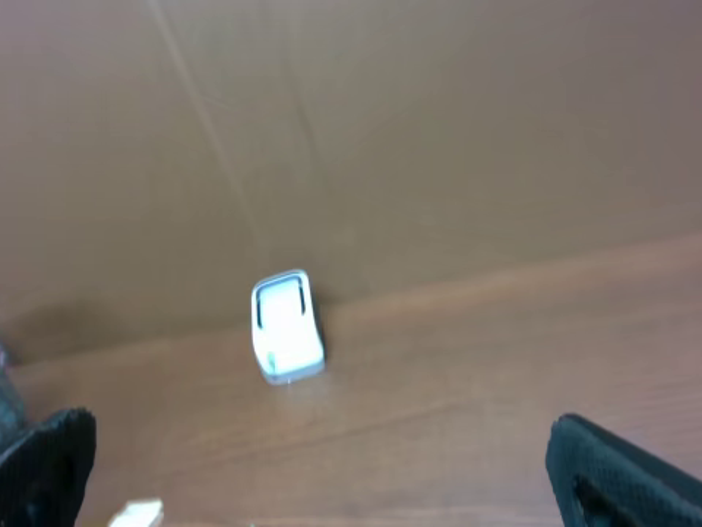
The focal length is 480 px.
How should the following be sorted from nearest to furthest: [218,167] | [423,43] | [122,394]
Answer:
[423,43] < [218,167] < [122,394]

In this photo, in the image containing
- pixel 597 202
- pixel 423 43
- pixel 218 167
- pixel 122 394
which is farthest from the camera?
pixel 122 394

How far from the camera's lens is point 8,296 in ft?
2.92

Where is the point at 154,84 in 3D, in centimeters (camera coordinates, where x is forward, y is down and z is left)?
(64.3, -25.0, 27.4)

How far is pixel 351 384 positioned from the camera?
59.8 centimetres

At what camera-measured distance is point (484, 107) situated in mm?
601

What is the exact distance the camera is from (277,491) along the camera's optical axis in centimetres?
49.0

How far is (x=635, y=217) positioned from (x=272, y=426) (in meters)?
0.54

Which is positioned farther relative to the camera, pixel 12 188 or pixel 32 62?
pixel 12 188

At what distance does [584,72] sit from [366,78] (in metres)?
0.26

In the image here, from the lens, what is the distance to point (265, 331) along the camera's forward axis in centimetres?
64.5

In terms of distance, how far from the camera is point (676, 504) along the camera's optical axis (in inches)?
2.52

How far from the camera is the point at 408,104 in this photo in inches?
24.06

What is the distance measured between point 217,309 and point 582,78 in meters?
0.64

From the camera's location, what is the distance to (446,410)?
0.51 metres

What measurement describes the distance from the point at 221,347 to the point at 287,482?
0.33m

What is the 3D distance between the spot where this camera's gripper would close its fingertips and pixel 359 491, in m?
0.41

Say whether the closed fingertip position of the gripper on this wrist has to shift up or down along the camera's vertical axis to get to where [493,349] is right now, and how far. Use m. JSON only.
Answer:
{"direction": "down", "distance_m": 0.067}

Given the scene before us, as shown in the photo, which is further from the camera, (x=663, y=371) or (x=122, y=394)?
(x=122, y=394)

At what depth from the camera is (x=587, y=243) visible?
0.67 meters

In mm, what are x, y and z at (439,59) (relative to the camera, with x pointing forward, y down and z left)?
(579, -247, -107)

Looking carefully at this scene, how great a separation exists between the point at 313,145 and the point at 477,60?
233 millimetres

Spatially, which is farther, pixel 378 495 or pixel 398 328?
pixel 398 328

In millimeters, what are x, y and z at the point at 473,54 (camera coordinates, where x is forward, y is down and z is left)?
(572, -249, -145)

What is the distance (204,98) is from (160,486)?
50.2 centimetres

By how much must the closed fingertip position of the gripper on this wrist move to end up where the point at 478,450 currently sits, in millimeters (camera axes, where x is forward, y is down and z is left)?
(364, 143, -127)

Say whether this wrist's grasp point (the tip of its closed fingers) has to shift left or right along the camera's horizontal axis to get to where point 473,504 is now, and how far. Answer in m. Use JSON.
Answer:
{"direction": "right", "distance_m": 0.110}
